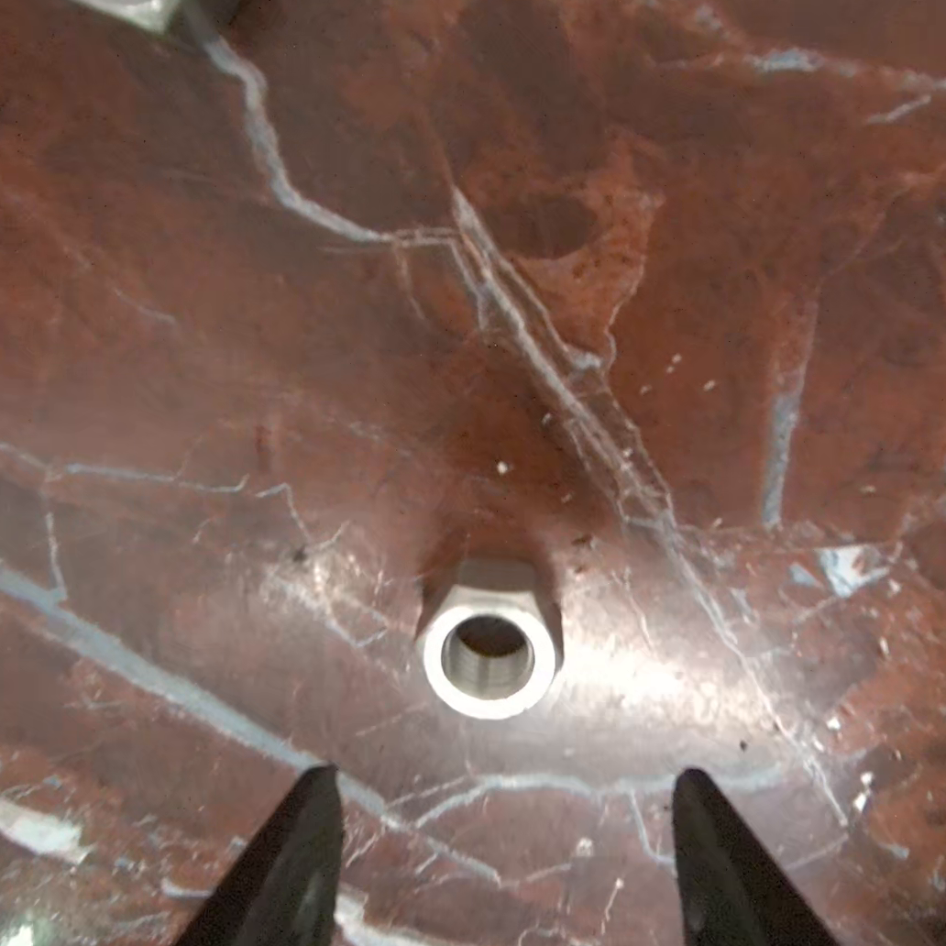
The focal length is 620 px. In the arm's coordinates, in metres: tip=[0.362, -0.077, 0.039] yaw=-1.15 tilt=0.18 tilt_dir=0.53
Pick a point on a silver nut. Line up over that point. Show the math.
Silver nut: pixel (490, 662)
Spot straight below the gripper: (510, 723)
Gap right in the image ≈ -0.004 m
Gap up in the image ≈ 0.006 m
Image right, in the arm's axes = (cos(yaw), sin(yaw)) = (cos(-1.15), sin(-1.15)) = (0.408, -0.913)
Image up, in the arm's axes = (-sin(yaw), cos(yaw)) = (0.913, 0.408)
Move = gap right × image right + gap up × image up = -0.004 × (0.408, -0.913) + 0.006 × (0.913, 0.408) = (0.004, 0.006) m
Target = tip + move = (0.362, -0.077) + (0.004, 0.006) = (0.366, -0.071) m
Distance to move = √(0.004² + 0.006²) = 0.007 m
Lined up to begin with (within 0.02 m)? 0.007 < 0.02, so yes
